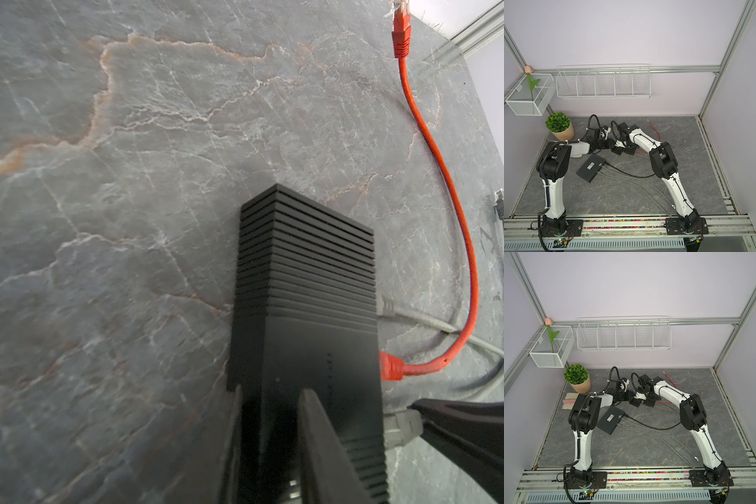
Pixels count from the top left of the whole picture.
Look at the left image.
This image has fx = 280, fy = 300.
Q1. Please say distance from gripper finger tip until the switch seen at (306, 280). Answer in mm.
A1. 46 millimetres

